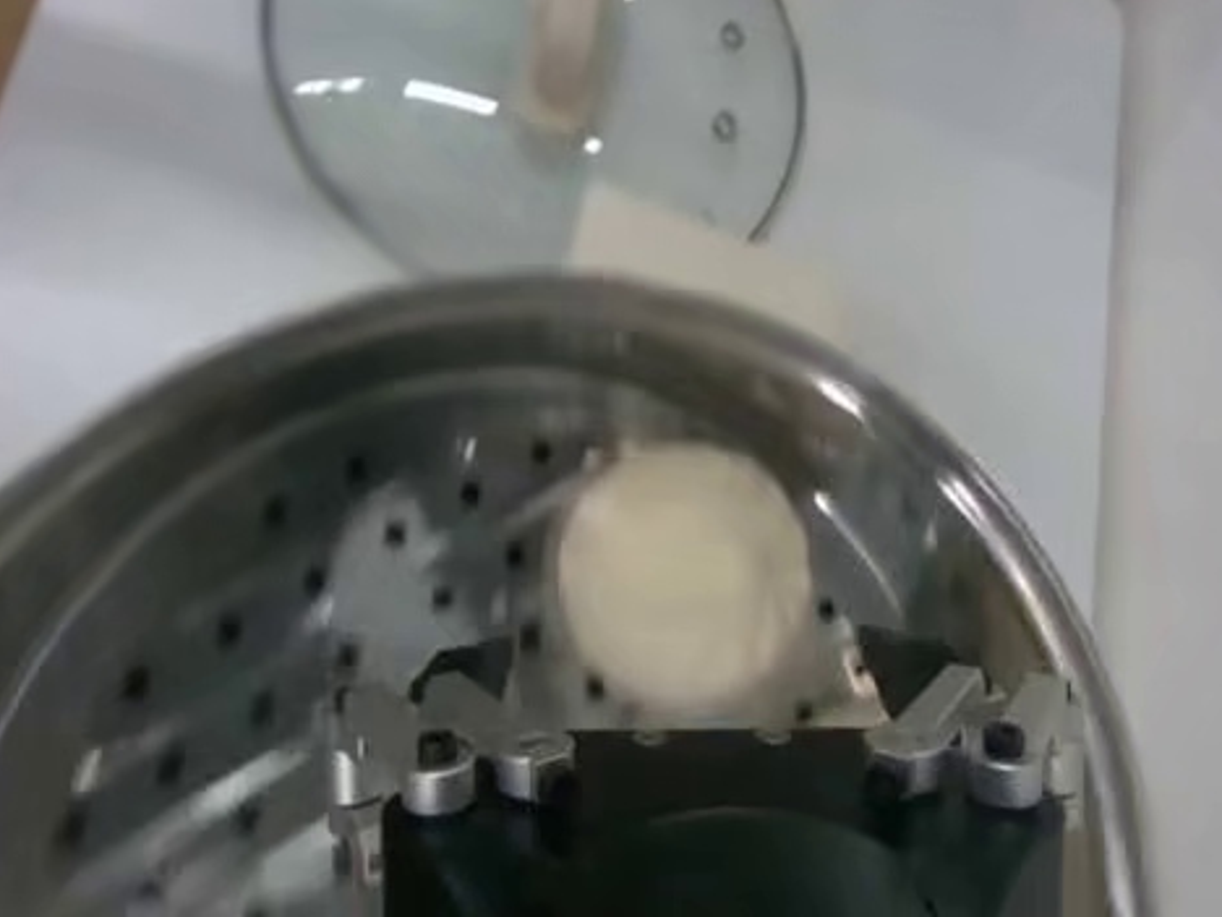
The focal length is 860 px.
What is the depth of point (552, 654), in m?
0.253
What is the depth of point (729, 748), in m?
0.160
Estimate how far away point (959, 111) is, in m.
0.524
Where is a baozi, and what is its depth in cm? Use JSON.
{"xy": [685, 583], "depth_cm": 22.6}
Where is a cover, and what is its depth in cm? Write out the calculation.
Pixel: (411, 111)
Opposite edges: (283, 114), (800, 114)
Size in pixels = 800 − 283 = 517 px
Physical size ≈ 27.5 cm
Depth = focal length × physical size ÷ size in pixels = 860 × 27.5 ÷ 517 = 45.7 cm
